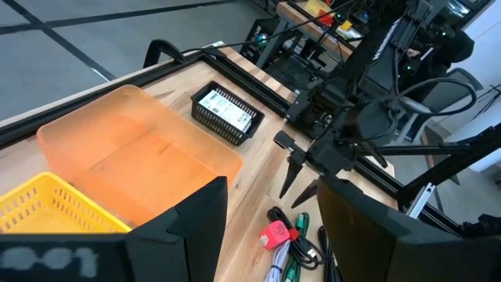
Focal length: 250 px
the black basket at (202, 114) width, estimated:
15.7cm
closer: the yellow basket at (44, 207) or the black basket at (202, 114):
the yellow basket
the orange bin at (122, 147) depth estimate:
44.0cm
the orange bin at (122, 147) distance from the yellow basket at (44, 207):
14.7cm
